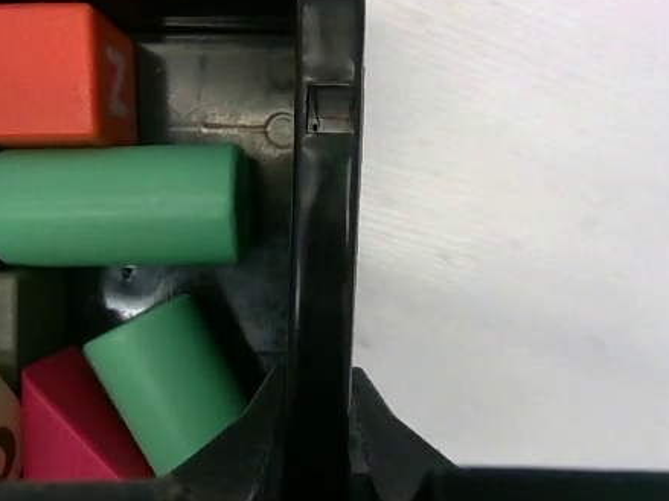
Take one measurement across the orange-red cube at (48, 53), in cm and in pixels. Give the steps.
True size ≈ 3.7 cm
Opposite edges: (48, 3), (48, 145)
Apparent size = 145 - 3 = 142 px
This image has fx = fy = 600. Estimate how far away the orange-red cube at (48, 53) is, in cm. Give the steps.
Depth = focal length * true size / apparent size = 600 * 3.7 / 142 = 15.6 cm
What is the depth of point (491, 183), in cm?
20.2
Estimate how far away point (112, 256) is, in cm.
17.3
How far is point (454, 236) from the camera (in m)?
0.20
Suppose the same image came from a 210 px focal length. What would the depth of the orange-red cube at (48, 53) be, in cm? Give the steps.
Depth = focal length * true size / apparent size = 210 * 3.7 / 142 = 5.5 cm
